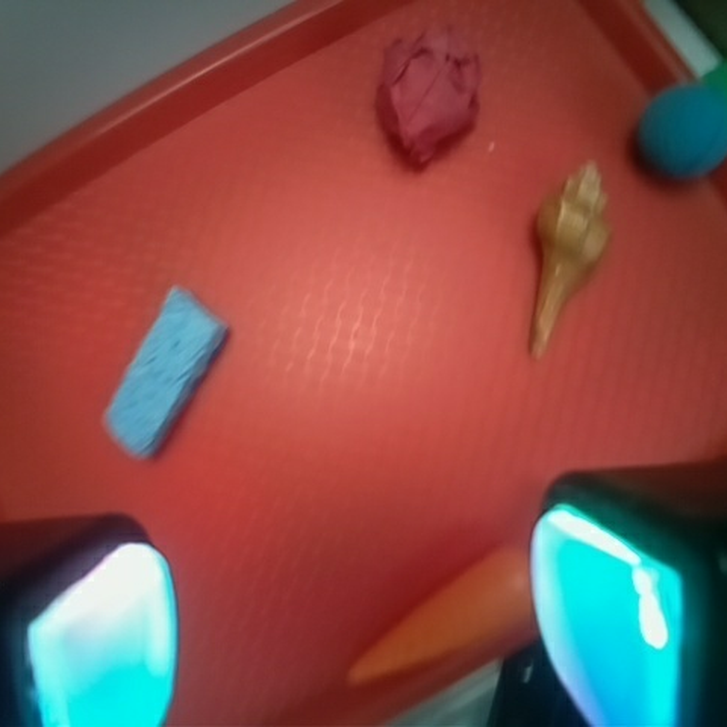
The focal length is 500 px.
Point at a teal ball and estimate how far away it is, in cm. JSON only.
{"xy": [685, 132], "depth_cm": 19.7}
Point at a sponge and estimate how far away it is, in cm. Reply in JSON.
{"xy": [184, 340], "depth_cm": 20.2}
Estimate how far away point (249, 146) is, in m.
0.219
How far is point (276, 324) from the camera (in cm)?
21.5
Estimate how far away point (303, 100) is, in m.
0.221
